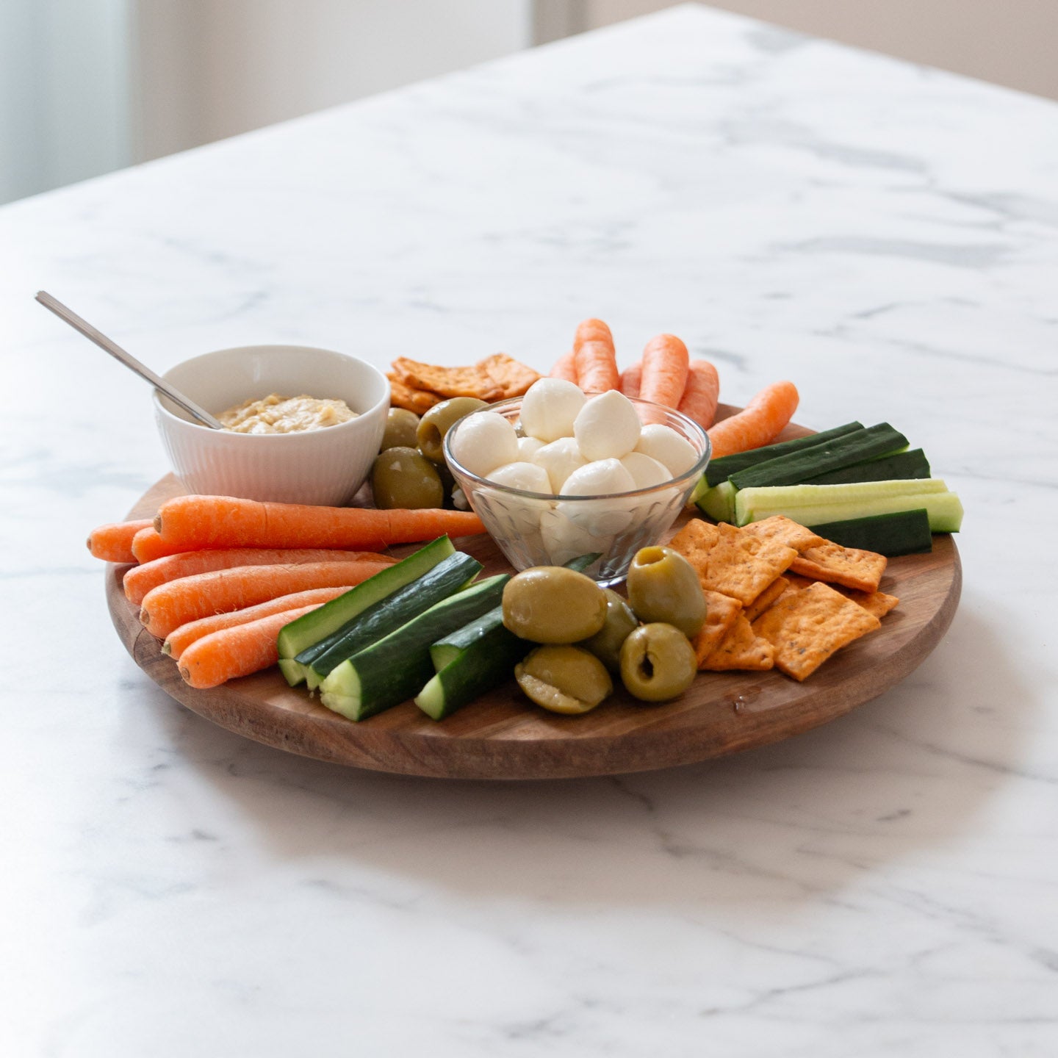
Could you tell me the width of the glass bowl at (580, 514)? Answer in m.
Maybe 0.081 m.
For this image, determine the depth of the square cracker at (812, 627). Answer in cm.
The camera is 74.7 cm from the square cracker at (812, 627).
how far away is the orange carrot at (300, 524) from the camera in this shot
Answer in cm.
The camera is 81.3 cm from the orange carrot at (300, 524).
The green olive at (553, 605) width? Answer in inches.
About 1.0 in across.
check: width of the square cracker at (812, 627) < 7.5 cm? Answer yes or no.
yes
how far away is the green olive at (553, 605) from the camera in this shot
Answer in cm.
That's 71.2 cm.
